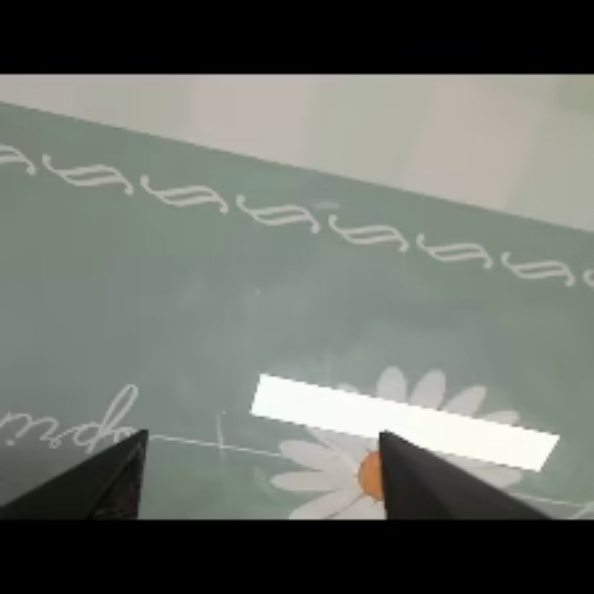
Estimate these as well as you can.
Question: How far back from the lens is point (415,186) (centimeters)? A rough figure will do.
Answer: 23cm

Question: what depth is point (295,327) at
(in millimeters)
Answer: 256mm

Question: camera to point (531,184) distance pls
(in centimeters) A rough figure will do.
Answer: 23cm

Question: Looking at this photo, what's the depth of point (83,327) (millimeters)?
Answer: 255mm

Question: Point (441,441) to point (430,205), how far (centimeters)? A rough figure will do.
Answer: 12cm

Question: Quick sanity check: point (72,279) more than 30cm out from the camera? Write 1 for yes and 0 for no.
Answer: 0

